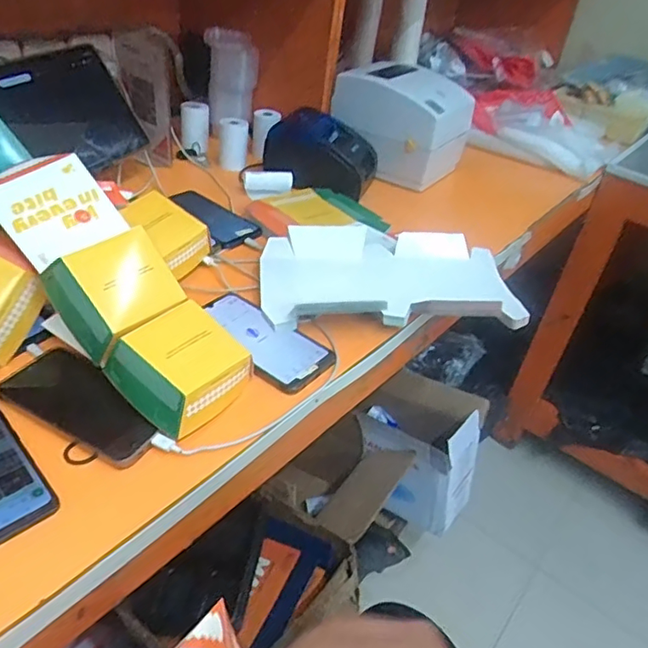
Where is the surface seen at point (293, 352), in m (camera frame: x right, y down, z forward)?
(-0.033, 0.031, 0.612)

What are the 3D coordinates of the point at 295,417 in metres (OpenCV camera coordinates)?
(-0.029, 0.095, 0.572)

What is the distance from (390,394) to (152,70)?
75.8 centimetres

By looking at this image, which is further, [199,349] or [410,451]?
[410,451]

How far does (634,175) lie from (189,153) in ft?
2.960

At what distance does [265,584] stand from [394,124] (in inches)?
31.77

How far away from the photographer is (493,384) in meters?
1.501

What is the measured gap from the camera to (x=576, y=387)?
147.2 cm

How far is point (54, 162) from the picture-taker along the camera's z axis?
593 mm

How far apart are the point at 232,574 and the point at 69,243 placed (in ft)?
1.941

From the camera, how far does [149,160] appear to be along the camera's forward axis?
92.1 cm

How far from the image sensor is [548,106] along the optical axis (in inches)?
49.46

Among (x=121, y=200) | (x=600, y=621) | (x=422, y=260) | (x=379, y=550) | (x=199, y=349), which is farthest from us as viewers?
(x=600, y=621)

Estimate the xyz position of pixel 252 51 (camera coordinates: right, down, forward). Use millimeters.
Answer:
(-130, -491, 1006)

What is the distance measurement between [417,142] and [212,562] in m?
0.776

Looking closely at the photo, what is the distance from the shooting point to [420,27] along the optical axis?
124.5 cm

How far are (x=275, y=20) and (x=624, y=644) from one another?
159.7 cm

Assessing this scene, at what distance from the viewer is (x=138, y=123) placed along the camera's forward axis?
89.8 centimetres

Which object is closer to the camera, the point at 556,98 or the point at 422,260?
the point at 422,260

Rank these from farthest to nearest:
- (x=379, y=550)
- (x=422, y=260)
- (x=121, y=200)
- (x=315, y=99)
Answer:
(x=379, y=550)
(x=315, y=99)
(x=422, y=260)
(x=121, y=200)

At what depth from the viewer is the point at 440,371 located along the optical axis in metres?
1.485

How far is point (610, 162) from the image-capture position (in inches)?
46.51

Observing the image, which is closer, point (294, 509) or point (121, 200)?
point (121, 200)
